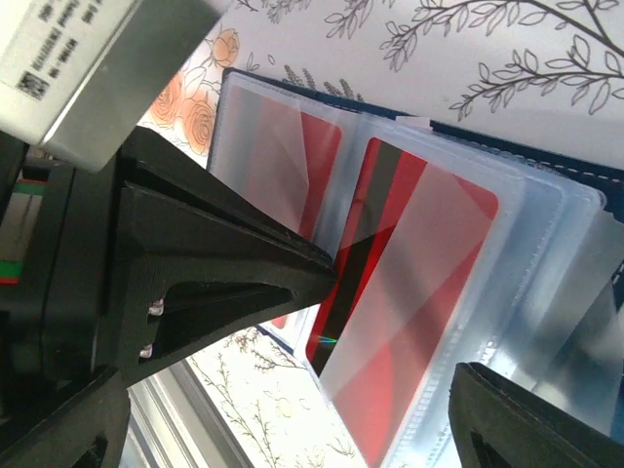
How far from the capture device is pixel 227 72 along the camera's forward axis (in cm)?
18.7

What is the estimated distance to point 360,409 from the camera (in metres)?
0.132

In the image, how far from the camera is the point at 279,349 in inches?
7.24

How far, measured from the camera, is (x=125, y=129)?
0.062m

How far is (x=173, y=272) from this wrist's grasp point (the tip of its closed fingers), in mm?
39

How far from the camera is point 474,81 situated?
11.8cm

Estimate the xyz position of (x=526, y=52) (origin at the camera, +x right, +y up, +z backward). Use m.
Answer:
(0.054, 0.046, -0.109)

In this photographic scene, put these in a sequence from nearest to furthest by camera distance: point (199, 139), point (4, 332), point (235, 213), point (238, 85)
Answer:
1. point (4, 332)
2. point (235, 213)
3. point (238, 85)
4. point (199, 139)

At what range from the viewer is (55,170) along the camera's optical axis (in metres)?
0.091

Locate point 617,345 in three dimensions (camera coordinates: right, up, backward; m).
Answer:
(0.071, -0.026, -0.102)

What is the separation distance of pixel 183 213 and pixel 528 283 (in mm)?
84

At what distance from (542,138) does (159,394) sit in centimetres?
25.5

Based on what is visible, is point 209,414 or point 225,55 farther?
point 209,414

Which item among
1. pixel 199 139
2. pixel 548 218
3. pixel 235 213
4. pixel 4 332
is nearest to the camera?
pixel 4 332

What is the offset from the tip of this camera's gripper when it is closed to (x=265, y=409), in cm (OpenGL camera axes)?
(-1.8, -4.8, -10.1)

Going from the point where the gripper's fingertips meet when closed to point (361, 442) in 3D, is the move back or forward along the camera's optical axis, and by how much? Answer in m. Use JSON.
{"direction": "forward", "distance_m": 0.036}

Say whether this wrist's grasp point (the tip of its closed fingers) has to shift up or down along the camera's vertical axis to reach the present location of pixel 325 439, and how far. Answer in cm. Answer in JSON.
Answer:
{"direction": "down", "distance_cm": 5.0}

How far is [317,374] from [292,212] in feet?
0.197

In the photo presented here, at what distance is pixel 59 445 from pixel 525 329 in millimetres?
99

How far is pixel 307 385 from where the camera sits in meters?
0.175

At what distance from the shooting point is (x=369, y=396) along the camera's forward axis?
12.9cm

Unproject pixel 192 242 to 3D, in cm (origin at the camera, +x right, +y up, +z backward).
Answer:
(-2.9, -0.2, -9.9)

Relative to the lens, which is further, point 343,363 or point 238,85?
point 238,85

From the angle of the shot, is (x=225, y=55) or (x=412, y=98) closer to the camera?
(x=412, y=98)

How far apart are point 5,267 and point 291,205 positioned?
0.100 metres

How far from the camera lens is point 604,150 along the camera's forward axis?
0.100m
